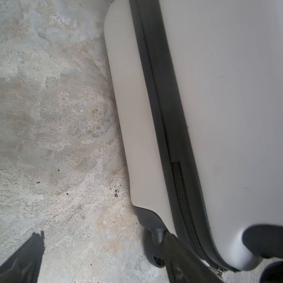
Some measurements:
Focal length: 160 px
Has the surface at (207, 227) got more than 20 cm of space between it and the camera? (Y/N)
N

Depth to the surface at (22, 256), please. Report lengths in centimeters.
Somewhere near 5.9 cm.

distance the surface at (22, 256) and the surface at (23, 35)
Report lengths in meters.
Approximately 0.244 m.

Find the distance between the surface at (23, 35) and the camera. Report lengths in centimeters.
Looks like 18.7 cm.

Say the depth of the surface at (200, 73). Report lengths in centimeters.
The surface at (200, 73) sits about 15.5 cm away.

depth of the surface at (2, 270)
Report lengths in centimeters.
The depth is 5.0 cm.

